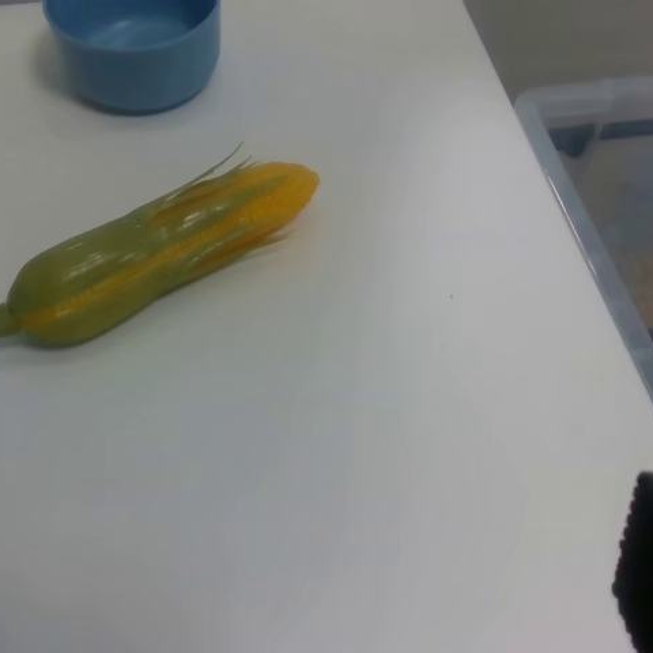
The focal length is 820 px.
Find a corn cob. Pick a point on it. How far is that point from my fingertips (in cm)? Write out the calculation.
Where the fingertips would meet: at (295, 542), depth ≈ 12.0 cm
Corn cob: at (151, 257), depth ≈ 43.1 cm
Ahead = object depth - fingertip depth = 43.1 - 12.0 = 31.1 cm
Right of the fingertips ≈ -6.3 cm
Down from the fingertips ≈ -7.0 cm
Total distance = √(ahead² + right² + down²) = √(31.1² + (-6.3)² + (-7.0)²) = 32.5 cm
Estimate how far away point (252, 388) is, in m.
0.426
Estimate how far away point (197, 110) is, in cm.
55.3
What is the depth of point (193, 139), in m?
0.537
